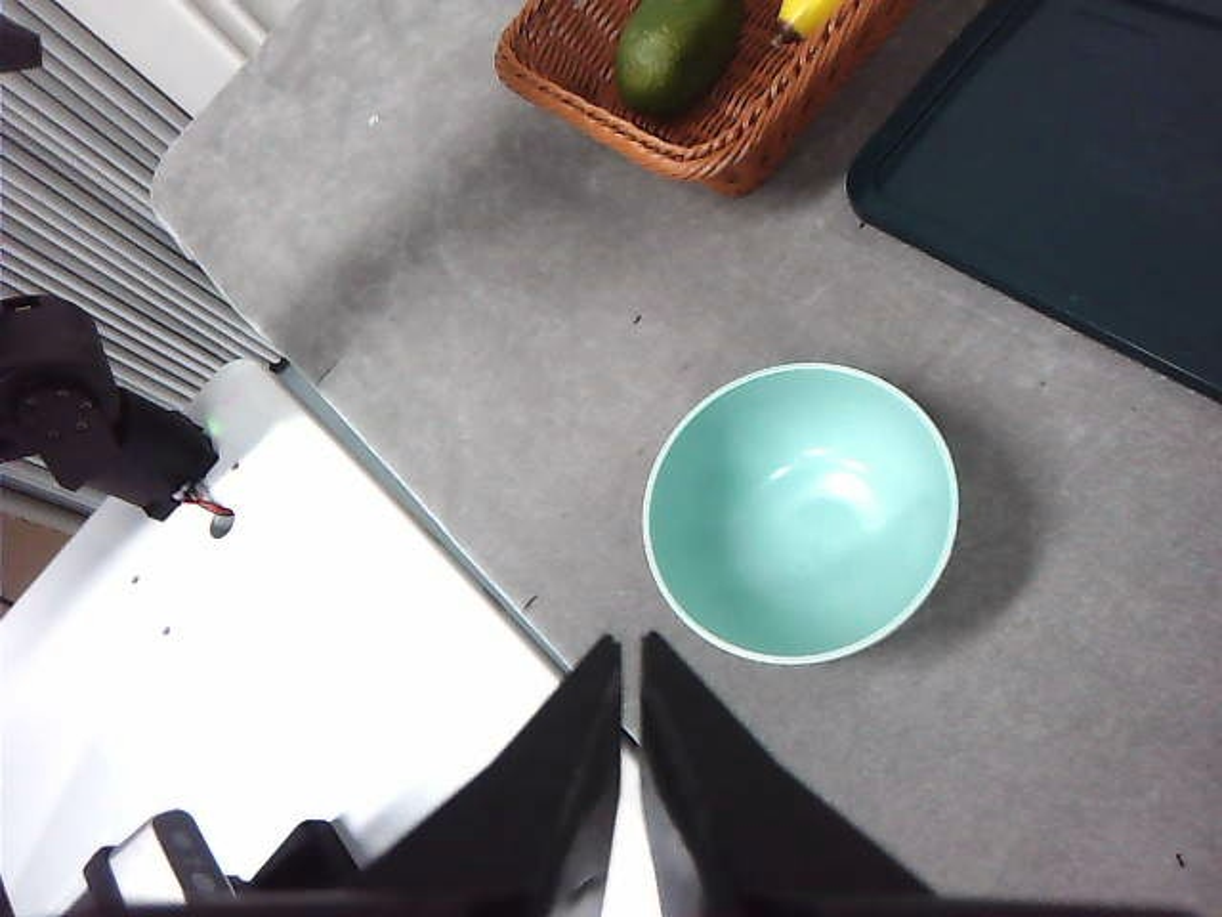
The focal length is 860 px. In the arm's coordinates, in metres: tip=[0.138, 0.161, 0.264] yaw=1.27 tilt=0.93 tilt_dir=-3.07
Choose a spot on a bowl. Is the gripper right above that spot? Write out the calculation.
Bowl: pixel (802, 512)
Going straight down, the gripper lands at: (910, 808)
Gap right in the picture ≈ -0.027 m
Gap up in the picture ≈ 0.119 m
Picture right, in the arm's axes = (cos(yaw), sin(yaw)) = (cos(1.27), sin(1.27)) = (0.296, 0.955)
Picture up, in the arm's axes = (-sin(yaw), cos(yaw)) = (-0.955, 0.296)
Move = gap right × picture right + gap up × picture up = -0.027 × (0.296, 0.955) + 0.119 × (-0.955, 0.296) = (-0.122, 0.009) m
New position = tip + move = (0.138, 0.161) + (-0.122, 0.009) = (0.016, 0.170) m
Length of the move = √((-0.122)² + 0.009²) = 0.122 m
Lined up (within 0.02 m)? 0.122 ≥ 0.02, so no
